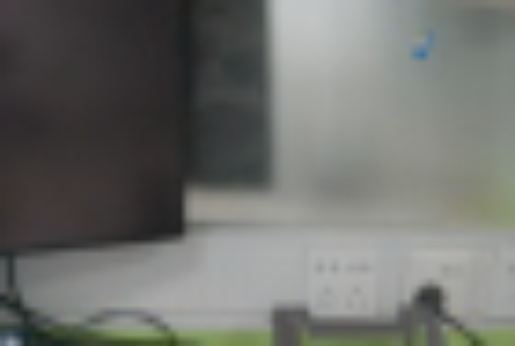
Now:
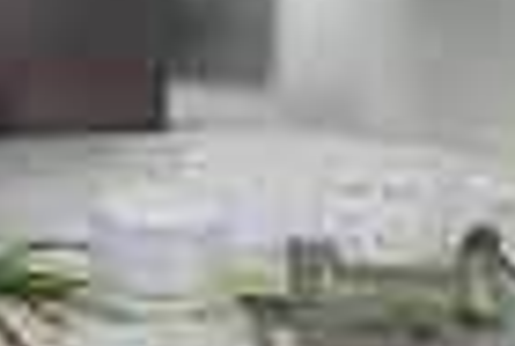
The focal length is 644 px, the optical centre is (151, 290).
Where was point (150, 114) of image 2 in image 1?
[174, 227]
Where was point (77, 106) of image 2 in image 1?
[124, 225]
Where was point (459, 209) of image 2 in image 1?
[410, 274]
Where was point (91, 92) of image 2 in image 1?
[133, 215]
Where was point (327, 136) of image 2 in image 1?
[304, 229]
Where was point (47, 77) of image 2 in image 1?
[103, 207]
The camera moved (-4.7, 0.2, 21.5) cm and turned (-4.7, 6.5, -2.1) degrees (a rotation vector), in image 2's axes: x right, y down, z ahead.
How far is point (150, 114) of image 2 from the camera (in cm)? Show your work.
In image 1: (174, 227)
Lens distortion: too large to triangulate
Estimated depth: about 42.9 cm
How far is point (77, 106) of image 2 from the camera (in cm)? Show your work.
In image 1: (124, 225)
Lens distortion: too large to triangulate
Estimated depth: about 41.3 cm
